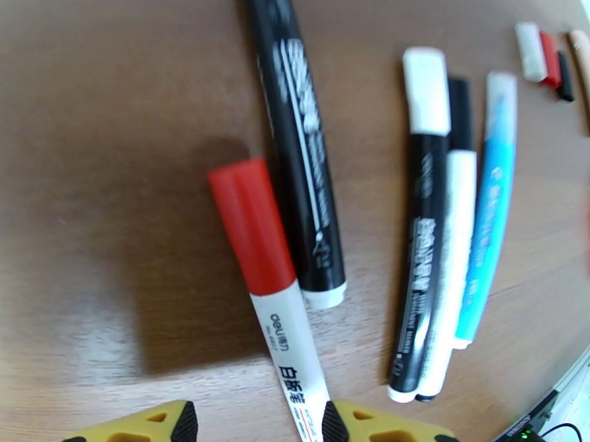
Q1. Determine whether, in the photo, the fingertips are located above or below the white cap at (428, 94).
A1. Below.

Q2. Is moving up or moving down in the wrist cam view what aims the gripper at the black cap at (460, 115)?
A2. Up.

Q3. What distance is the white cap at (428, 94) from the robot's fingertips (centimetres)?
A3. 11.8 cm.

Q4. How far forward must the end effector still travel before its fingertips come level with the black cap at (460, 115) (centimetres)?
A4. 5.5 cm.

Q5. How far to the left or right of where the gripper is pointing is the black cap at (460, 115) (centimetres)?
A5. Right by 7.4 cm.

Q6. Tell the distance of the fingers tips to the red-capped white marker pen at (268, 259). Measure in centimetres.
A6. 4.5 cm.

